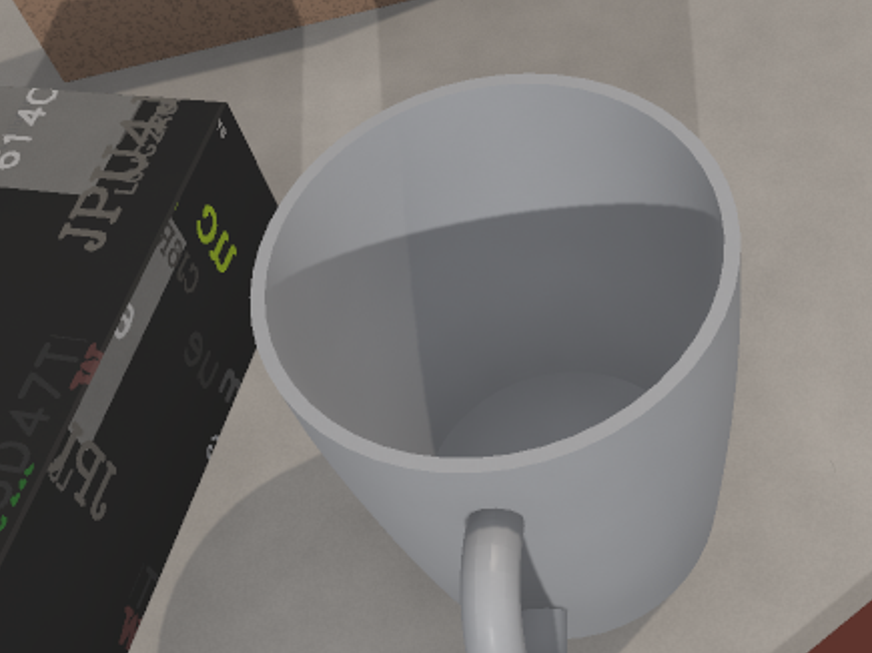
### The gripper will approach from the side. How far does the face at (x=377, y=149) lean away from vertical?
2°

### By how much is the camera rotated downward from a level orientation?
53°

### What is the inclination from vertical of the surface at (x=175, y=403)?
0°

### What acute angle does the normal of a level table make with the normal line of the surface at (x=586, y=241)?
84°

